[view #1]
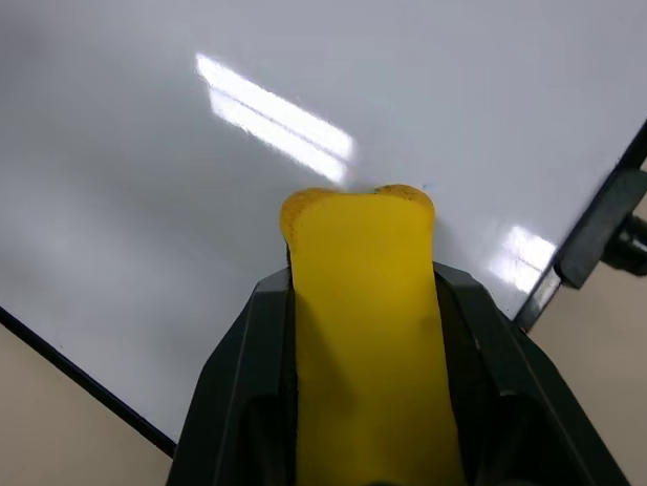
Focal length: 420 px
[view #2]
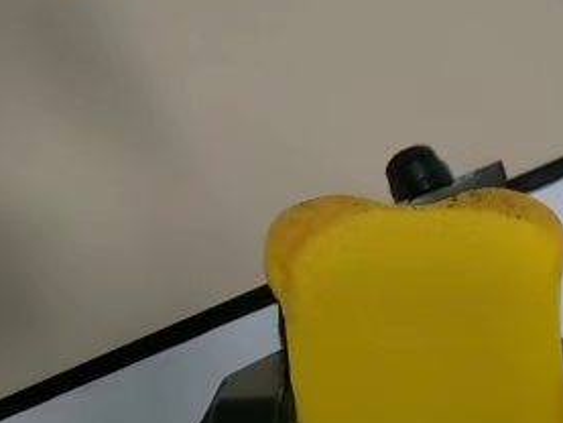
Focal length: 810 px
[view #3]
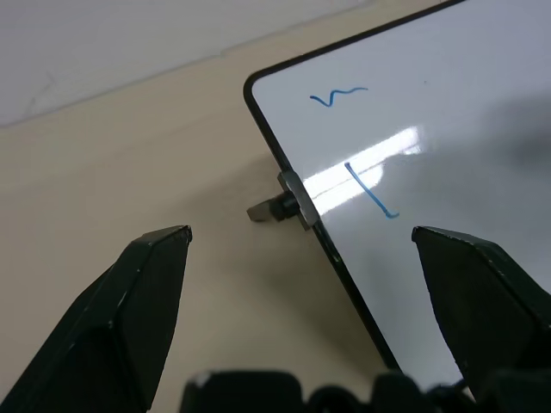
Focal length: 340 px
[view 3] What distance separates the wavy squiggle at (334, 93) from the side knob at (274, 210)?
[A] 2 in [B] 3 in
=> B
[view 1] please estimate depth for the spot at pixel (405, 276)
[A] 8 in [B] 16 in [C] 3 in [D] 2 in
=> C
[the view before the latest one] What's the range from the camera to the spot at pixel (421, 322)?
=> 3 in
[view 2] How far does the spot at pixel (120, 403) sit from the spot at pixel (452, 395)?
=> 4 in
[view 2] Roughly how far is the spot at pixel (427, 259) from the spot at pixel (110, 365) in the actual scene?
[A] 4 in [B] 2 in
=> A
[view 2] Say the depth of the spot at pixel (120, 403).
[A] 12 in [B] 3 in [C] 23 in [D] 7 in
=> D
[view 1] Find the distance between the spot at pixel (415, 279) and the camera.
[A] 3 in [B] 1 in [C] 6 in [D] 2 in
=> A
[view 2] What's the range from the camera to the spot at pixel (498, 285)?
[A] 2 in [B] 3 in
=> B
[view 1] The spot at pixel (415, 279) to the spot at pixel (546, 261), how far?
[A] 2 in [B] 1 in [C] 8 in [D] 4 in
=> A
